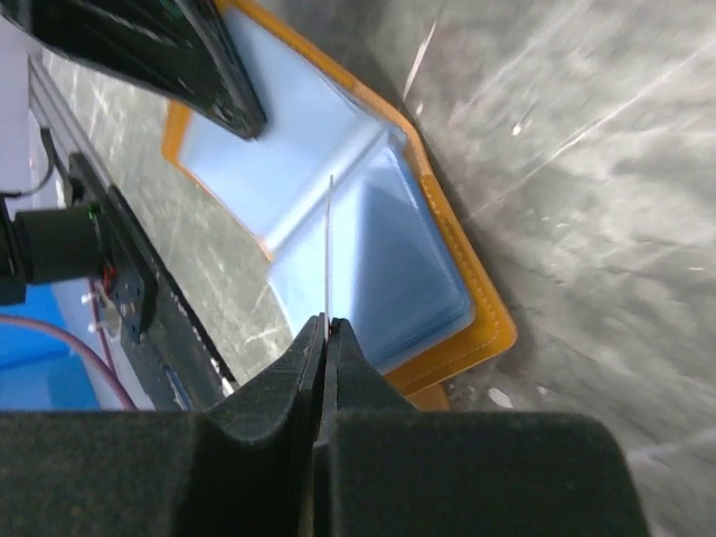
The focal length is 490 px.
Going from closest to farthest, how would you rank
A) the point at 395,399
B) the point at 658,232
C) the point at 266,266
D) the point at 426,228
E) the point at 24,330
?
the point at 395,399 < the point at 658,232 < the point at 426,228 < the point at 266,266 < the point at 24,330

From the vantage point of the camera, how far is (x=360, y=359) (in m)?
0.106

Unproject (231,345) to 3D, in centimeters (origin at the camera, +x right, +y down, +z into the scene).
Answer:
(-7.6, 4.6, 29.0)

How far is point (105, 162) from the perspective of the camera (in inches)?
16.25

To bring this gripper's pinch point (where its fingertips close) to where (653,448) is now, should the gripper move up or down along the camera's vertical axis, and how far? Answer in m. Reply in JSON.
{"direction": "down", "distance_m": 0.028}

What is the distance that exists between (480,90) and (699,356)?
0.090 metres

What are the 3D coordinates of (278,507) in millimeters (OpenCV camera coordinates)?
(-9, 28, 56)

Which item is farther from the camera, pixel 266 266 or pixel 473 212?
pixel 266 266

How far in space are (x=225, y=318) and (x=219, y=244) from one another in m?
0.045

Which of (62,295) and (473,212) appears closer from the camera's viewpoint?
(473,212)

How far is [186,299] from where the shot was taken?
327mm

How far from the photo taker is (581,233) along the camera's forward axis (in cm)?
12.9

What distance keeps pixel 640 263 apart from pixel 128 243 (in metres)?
0.361

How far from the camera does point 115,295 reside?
408 millimetres

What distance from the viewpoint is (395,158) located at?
15.7cm

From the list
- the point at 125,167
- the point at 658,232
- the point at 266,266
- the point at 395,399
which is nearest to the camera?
the point at 395,399

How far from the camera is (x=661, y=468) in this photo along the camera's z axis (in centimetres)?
12.3

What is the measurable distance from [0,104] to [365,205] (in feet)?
2.008

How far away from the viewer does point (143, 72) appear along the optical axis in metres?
0.169

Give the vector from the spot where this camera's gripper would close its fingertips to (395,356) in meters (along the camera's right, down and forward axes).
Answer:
(0.021, 0.011, 0.014)

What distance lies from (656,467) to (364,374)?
0.085m

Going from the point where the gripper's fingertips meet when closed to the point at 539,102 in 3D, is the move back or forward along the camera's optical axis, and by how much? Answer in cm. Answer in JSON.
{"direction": "back", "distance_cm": 1.8}

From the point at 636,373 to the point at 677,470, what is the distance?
2.5 cm

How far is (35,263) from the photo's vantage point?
36.4 cm

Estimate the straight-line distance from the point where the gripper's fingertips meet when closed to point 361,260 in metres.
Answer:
0.032

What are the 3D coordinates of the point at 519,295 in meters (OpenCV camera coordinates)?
(0.048, 0.008, 0.145)

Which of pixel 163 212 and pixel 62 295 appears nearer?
pixel 163 212
